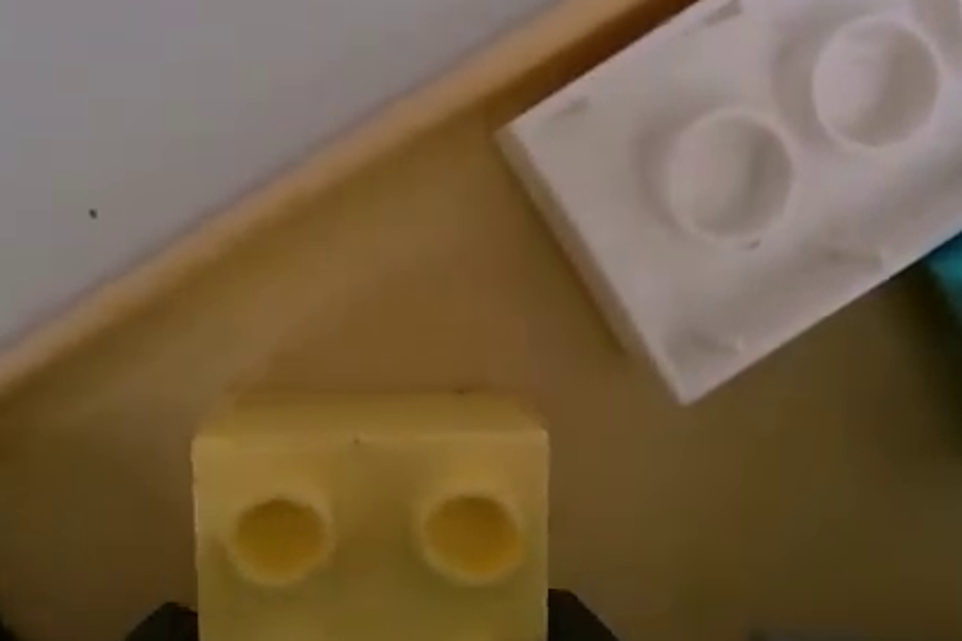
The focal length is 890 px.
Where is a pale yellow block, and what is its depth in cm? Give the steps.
Position in the image: (371, 526)
Endpoints: (201, 609), (544, 609)
Size in the image = 544 - 201 = 343 px
Actual size: about 3.1 cm
Distance = focal length * actual size / size in the image = 890 * 3.1 / 343 = 8.0 cm
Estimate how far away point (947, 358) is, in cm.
10.1
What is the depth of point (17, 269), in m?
0.097
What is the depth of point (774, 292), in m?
0.086
